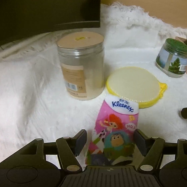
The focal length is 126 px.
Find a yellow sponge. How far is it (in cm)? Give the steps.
Position in the image: (133, 84)
Edges: (111, 73), (161, 98)
Size in pixels = sqrt((161 - 111)^2 + (98 - 73)^2) = 56 px
True size: about 10.8 cm
Distance from the camera = focal length * true size / size in pixels = 126 * 10.8 / 56 = 24.3 cm
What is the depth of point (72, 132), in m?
0.17
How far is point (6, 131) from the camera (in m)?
0.15
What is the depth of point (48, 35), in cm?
28.8
